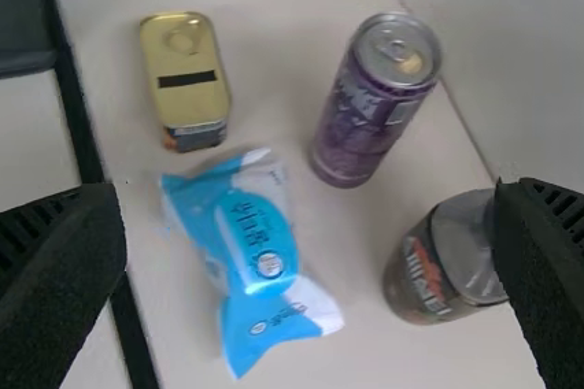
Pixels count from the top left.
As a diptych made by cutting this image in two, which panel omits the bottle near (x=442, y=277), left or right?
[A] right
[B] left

B

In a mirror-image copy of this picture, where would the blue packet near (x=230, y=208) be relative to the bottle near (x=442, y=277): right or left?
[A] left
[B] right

B

